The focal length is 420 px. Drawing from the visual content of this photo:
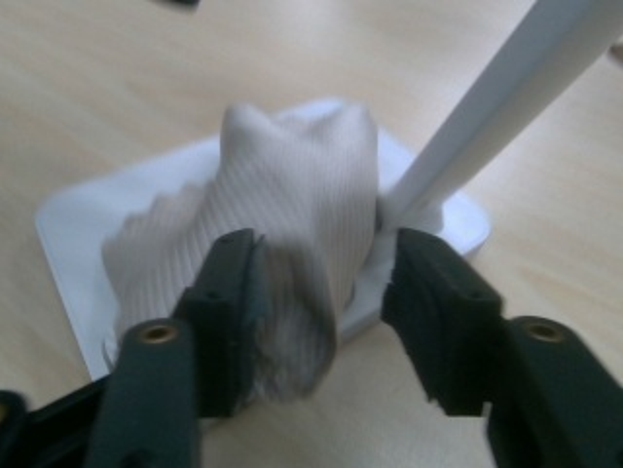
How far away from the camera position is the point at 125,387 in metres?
0.054

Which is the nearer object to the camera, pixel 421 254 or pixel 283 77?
pixel 421 254

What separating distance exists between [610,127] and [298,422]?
27.0 cm

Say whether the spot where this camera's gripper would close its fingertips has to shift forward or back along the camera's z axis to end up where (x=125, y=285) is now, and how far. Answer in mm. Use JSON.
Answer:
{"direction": "forward", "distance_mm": 36}

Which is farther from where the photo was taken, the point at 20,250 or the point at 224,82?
the point at 224,82

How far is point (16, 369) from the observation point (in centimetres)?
14.7

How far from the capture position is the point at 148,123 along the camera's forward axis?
23.5 centimetres

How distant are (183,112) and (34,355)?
6.02 inches

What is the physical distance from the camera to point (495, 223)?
0.217 m

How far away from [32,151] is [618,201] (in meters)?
0.313

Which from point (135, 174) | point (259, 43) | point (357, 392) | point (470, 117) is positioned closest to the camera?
point (470, 117)

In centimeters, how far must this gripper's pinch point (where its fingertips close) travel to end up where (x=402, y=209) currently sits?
3.9

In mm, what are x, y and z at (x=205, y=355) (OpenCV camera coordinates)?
(-17, 20, 68)

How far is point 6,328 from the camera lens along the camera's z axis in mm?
155

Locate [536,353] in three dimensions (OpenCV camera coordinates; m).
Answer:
(0.032, 0.017, 0.063)

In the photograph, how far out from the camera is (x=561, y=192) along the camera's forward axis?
23.6cm

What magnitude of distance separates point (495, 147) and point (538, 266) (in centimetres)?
11.0

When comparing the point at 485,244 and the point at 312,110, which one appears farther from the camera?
the point at 312,110

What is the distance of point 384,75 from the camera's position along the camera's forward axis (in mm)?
290

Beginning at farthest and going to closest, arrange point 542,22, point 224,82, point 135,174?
point 224,82, point 135,174, point 542,22

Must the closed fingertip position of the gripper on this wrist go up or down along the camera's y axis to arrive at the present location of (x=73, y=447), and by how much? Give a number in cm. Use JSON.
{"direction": "down", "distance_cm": 2.3}

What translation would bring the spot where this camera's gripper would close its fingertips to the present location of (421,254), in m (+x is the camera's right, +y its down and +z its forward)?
(0.019, -0.003, -0.028)

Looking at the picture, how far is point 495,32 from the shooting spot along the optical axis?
0.346 metres

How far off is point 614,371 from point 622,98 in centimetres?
21.8

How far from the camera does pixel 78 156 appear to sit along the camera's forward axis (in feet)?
0.702

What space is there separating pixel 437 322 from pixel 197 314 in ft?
0.135

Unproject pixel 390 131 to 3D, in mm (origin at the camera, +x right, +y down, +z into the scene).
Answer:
(46, -60, 253)
